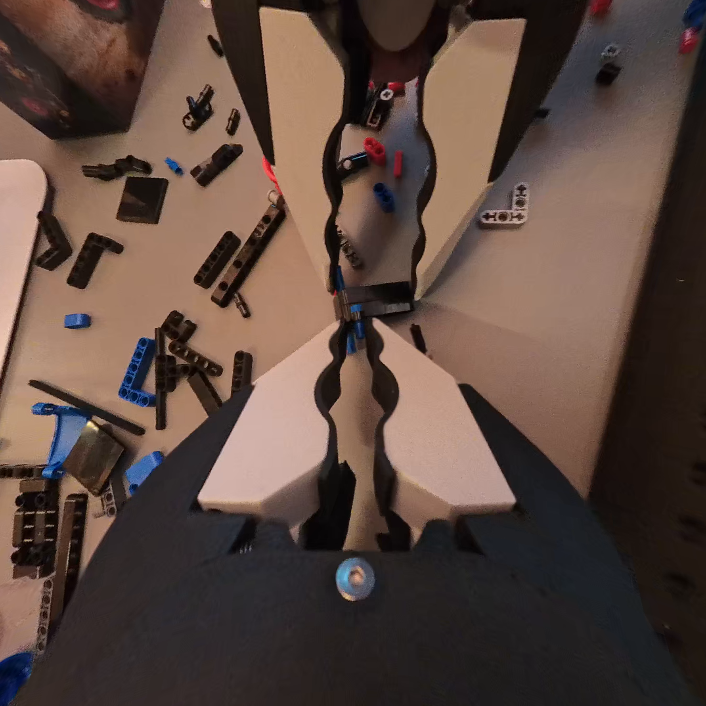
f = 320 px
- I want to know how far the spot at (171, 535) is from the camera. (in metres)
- ~0.059 m
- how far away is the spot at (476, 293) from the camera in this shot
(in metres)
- ~0.170 m
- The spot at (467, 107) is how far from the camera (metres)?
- ~0.097 m
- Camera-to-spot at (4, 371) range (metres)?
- ~0.229 m
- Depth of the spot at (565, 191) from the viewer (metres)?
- ~0.168 m
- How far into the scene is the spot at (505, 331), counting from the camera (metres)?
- ~0.164 m
